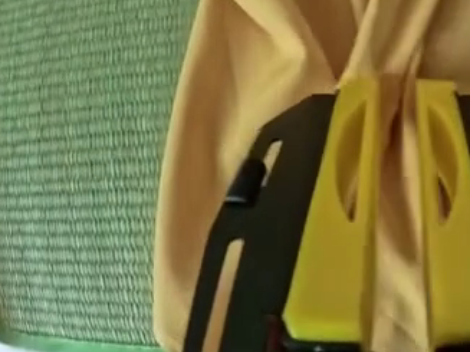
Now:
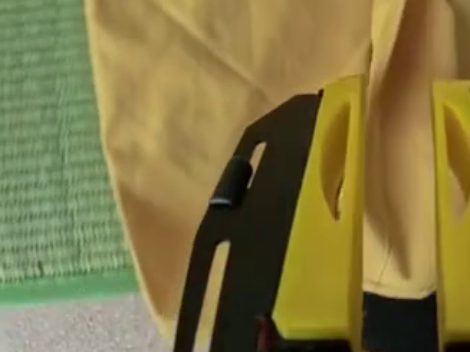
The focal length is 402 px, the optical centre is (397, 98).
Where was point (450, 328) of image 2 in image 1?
on the gripper
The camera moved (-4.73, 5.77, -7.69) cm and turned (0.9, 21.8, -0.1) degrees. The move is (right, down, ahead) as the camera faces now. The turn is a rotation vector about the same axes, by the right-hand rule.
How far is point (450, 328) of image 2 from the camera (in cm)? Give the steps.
Match in image 1: it moves with the camera, so can't triangulate
Estimated depth ≈ 6.1 cm
